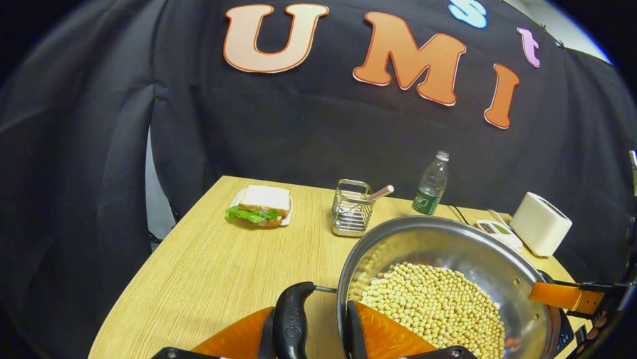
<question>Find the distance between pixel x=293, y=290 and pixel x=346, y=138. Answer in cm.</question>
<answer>63.1 cm</answer>
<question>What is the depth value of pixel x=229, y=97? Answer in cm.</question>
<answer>63.6 cm</answer>
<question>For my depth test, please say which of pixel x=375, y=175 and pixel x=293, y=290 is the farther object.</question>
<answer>Pixel x=375, y=175</answer>
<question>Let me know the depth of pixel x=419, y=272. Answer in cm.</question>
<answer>23.6 cm</answer>
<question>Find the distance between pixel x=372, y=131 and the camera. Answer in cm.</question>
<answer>69.4 cm</answer>
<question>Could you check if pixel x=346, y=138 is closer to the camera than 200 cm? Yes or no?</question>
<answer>Yes</answer>
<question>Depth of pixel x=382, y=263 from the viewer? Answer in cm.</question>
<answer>22.8 cm</answer>
